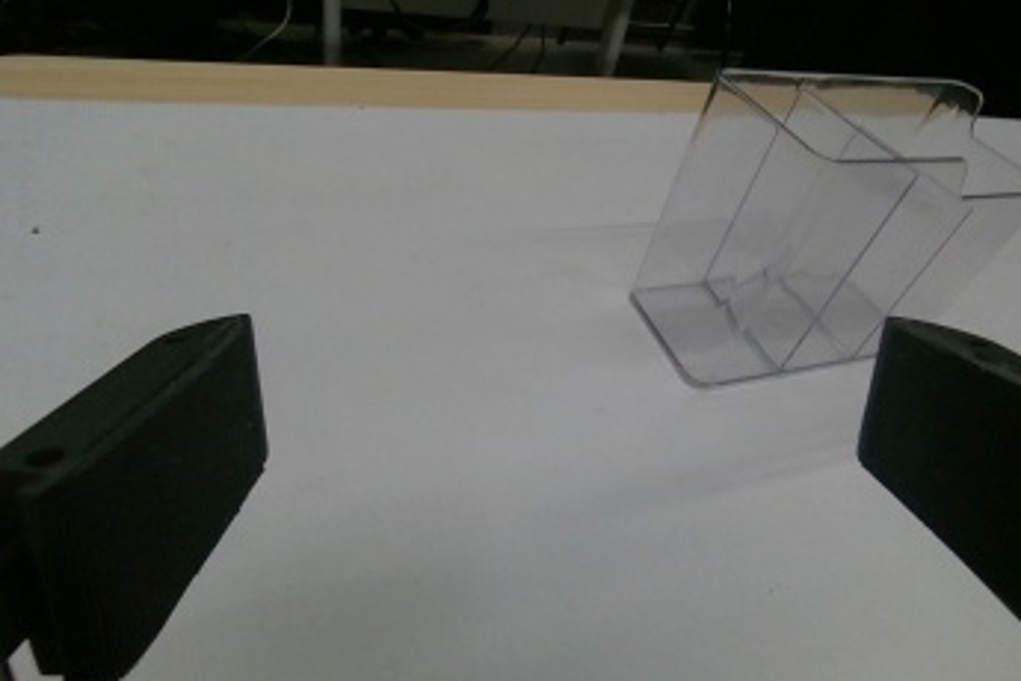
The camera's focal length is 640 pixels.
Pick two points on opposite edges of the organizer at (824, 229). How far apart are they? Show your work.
True size ≈ 17.0 cm
Edges: (650, 322), (974, 89)
Size in pixels = √((974 − 650)² + (322 − 89)²) = 399 px
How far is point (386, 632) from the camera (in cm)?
17.0
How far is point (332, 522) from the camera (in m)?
0.190
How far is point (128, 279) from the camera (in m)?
0.244
